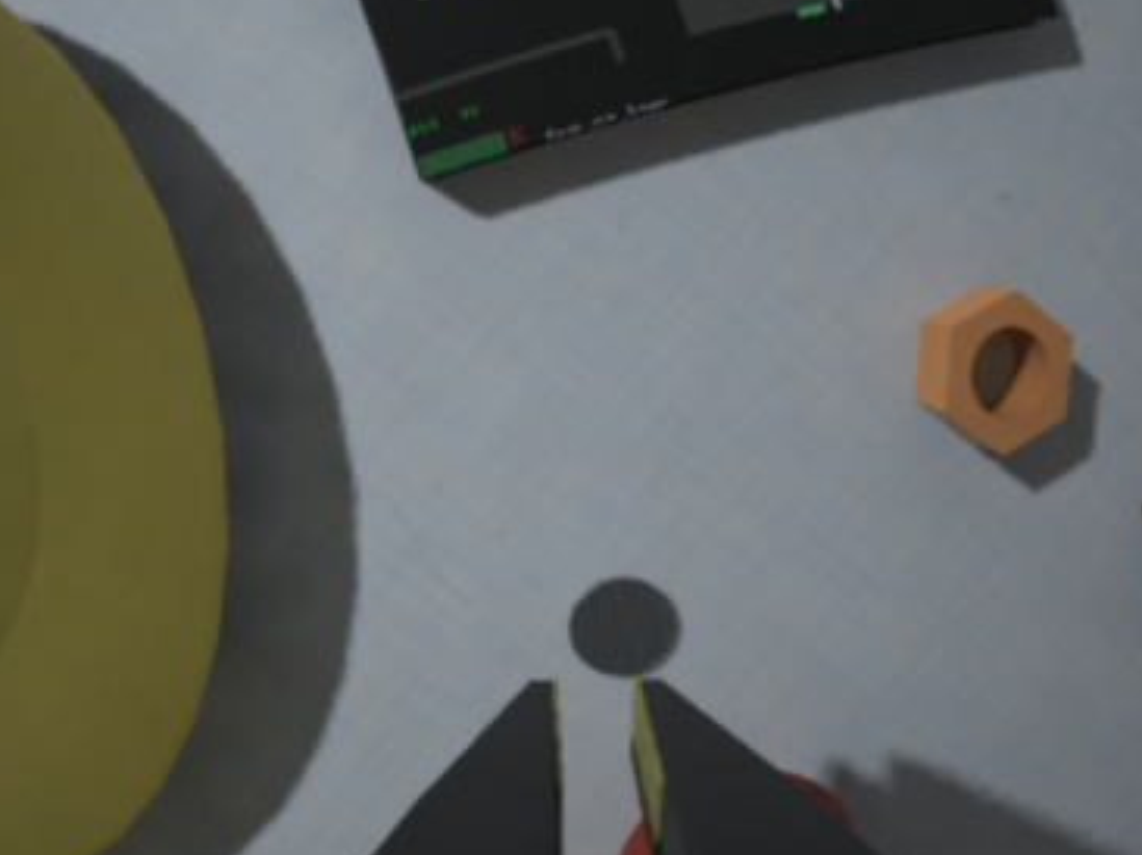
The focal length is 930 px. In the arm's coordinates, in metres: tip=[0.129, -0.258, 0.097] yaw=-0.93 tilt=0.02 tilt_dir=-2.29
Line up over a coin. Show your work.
Coin: pixel (622, 625)
Going straight down, the gripper lands at: (575, 578)
Gap right in the image ≈ 0.012 m
Gap up in the image ≈ -0.011 m
Image right, in the arm's axes = (cos(yaw), sin(yaw)) = (cos(-0.93), sin(-0.93)) = (0.598, -0.802)
Image up, in the arm's axes = (-sin(yaw), cos(yaw)) = (0.802, 0.598)
Move = gap right × image right + gap up × image up = 0.012 × (0.598, -0.802) + (-0.011) × (0.802, 0.598) = (-0.002, -0.016) m
Goal = tip + move = (0.129, -0.258) + (-0.002, -0.016) = (0.127, -0.274) m
Distance to move = √((-0.002)² + (-0.016)²) = 0.016 m
Already lined up (within 0.02 m)? 0.016 < 0.02, so yes
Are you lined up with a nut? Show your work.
Nut: pixel (1028, 382)
Going straight down, the gripper lands at: (575, 578)
Gap right in the image ≈ 0.105 m
Gap up in the image ≈ 0.047 m
Image right, in the arm's axes = (cos(yaw), sin(yaw)) = (cos(-0.93), sin(-0.93)) = (0.598, -0.802)
Image up, in the arm's axes = (-sin(yaw), cos(yaw)) = (0.802, 0.598)
Move = gap right × image right + gap up × image up = 0.105 × (0.598, -0.802) + 0.047 × (0.802, 0.598) = (0.100, -0.056) m
Goal = tip + move = (0.129, -0.258) + (0.100, -0.056) = (0.229, -0.314) m
Distance to move = √(0.100² + (-0.056)²) = 0.115 m
Lined up (within 0.02 m)? 0.115 ≥ 0.02, so no
